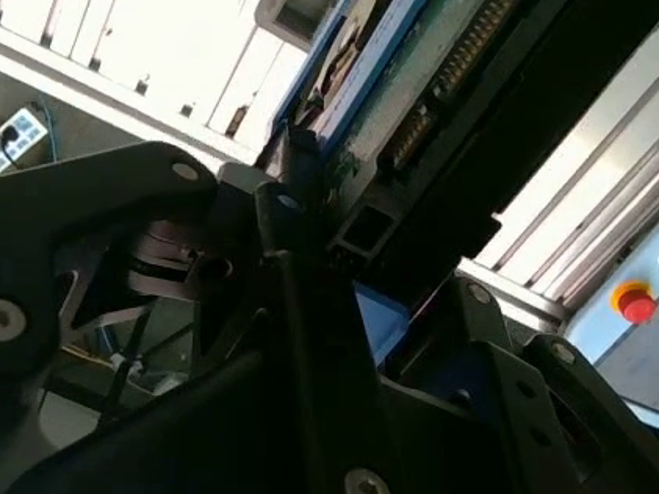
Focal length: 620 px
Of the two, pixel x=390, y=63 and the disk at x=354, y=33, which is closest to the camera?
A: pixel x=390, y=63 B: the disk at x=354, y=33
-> A
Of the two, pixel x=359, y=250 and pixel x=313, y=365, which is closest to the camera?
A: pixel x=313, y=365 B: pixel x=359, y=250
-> A
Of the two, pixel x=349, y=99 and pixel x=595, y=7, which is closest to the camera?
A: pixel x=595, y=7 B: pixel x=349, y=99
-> A
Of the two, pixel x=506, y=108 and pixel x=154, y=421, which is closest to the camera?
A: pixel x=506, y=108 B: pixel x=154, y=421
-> B
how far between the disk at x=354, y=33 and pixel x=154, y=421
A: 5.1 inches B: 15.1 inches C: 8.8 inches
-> A
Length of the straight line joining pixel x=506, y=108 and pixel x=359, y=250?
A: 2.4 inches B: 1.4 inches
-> B
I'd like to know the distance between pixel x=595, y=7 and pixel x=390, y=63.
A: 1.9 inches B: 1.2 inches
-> A
